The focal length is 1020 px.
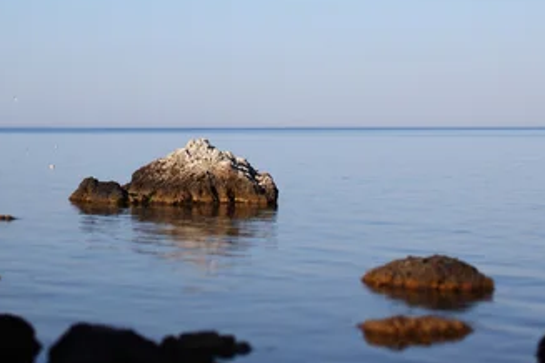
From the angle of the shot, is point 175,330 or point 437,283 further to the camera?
point 437,283

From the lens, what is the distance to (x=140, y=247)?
120 feet

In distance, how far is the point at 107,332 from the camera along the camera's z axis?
701 inches

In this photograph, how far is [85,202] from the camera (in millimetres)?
54265

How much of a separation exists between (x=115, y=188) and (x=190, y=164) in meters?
4.32

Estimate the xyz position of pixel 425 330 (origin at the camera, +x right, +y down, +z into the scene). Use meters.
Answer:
(3.23, 3.15, 22.03)

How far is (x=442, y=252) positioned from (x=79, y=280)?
13.5 metres

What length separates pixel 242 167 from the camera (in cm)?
5602

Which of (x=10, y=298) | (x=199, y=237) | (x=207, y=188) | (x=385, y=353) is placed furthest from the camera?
(x=207, y=188)

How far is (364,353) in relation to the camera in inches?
794

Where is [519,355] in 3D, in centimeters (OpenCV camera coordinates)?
(478, 338, 2039)

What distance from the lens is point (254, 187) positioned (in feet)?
176

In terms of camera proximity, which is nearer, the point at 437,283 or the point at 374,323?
the point at 374,323

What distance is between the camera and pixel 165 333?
2165cm

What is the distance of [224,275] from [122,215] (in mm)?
19150

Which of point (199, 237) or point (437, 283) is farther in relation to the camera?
point (199, 237)

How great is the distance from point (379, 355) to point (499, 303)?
21.9 feet

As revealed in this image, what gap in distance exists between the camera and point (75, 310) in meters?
24.2

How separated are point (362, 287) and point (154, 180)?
2910cm

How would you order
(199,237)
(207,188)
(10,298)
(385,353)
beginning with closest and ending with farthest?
1. (385,353)
2. (10,298)
3. (199,237)
4. (207,188)

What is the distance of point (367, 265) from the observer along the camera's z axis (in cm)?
3232

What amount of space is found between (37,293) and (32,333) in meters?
6.95

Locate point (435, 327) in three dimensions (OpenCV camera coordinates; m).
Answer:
(3.46, 3.10, 22.19)
